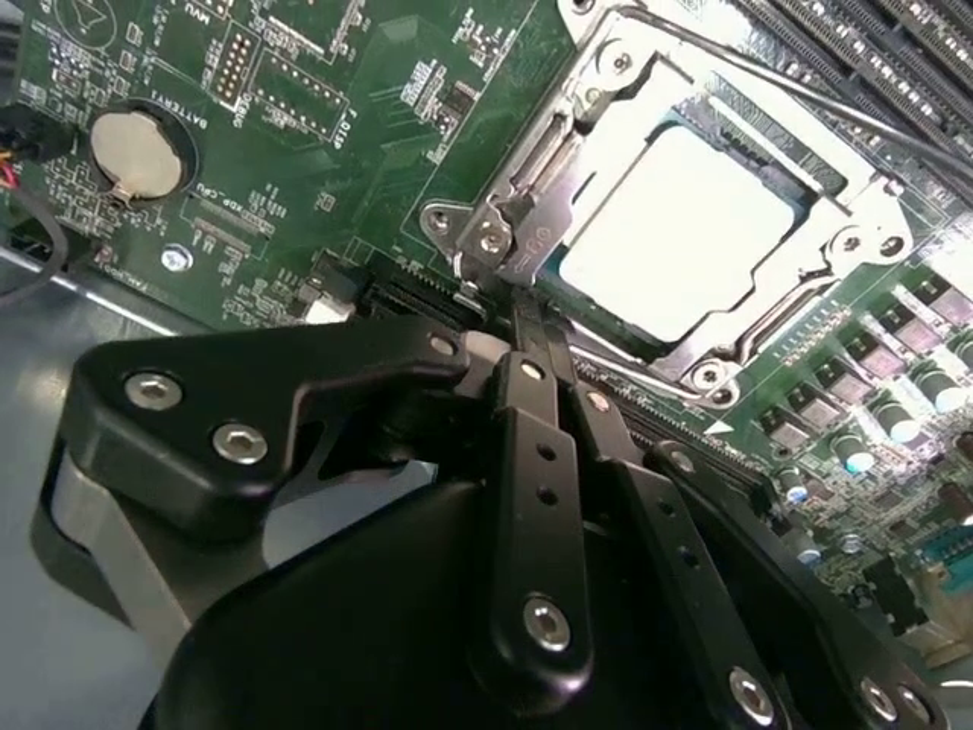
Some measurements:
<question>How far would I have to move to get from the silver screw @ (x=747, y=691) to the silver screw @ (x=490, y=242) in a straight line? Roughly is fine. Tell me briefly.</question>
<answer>Approximately 10 cm.</answer>
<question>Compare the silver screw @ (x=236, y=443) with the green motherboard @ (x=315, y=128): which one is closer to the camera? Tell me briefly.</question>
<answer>the silver screw</answer>
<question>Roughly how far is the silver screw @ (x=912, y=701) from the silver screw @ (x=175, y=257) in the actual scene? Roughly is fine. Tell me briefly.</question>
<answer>Just about 17 cm.</answer>
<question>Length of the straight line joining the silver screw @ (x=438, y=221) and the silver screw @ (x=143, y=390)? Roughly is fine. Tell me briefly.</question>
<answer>9 cm or so.</answer>
